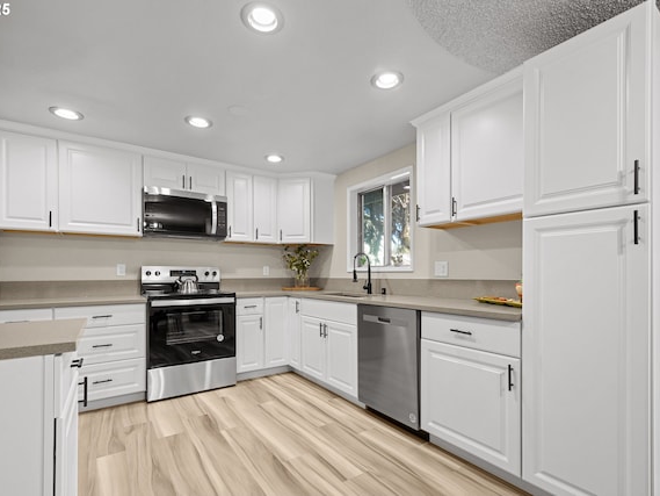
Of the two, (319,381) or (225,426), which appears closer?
(225,426)

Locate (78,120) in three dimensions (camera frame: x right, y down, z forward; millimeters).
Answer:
(-1916, -971, 2697)

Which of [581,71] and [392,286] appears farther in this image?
[392,286]

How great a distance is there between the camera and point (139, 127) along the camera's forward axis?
9.28ft

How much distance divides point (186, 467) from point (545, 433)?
187 cm

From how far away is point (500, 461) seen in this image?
1.81 meters

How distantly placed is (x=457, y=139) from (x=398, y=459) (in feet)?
6.66

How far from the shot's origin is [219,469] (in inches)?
78.0

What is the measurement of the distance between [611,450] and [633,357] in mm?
388

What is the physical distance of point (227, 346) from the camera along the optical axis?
11.1 ft

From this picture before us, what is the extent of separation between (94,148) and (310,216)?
2.14 m

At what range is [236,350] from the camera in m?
3.43

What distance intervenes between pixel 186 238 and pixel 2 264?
1.45m

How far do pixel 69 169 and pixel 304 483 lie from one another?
9.94ft

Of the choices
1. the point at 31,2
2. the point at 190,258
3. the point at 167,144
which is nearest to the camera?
the point at 31,2

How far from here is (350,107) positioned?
98.5 inches

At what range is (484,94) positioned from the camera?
2208mm

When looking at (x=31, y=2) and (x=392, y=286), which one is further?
(x=392, y=286)

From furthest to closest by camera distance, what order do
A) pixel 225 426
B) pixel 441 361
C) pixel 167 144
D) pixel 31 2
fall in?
pixel 167 144 → pixel 225 426 → pixel 441 361 → pixel 31 2

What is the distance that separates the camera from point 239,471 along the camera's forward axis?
1.97 meters

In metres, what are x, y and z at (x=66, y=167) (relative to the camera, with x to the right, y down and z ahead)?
(-2.22, -0.67, 2.98)

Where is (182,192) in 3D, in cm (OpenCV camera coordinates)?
(-145, -55, 350)

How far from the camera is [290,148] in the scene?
334 cm
